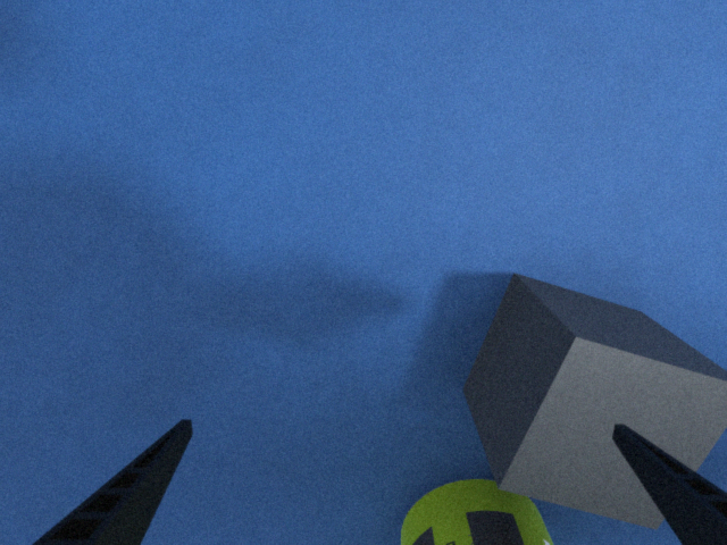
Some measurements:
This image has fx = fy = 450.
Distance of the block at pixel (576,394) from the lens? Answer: 14.4 cm
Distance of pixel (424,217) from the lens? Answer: 18.8 cm
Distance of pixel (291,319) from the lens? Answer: 20.3 cm
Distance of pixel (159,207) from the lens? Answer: 18.7 cm
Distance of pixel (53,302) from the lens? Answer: 20.1 cm
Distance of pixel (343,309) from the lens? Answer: 20.1 cm
